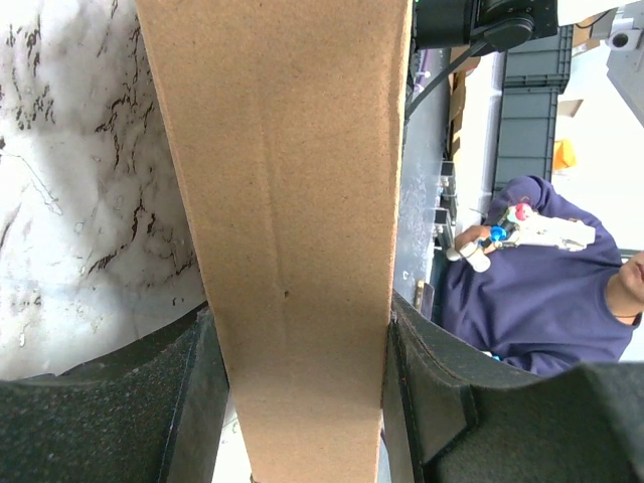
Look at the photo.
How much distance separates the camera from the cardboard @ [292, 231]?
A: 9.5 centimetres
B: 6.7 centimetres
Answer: A: 9.5 centimetres
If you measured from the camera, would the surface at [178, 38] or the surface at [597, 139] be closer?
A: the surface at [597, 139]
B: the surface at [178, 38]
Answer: B: the surface at [178, 38]
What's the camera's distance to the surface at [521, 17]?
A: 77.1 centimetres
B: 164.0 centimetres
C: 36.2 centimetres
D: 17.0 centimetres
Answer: C: 36.2 centimetres
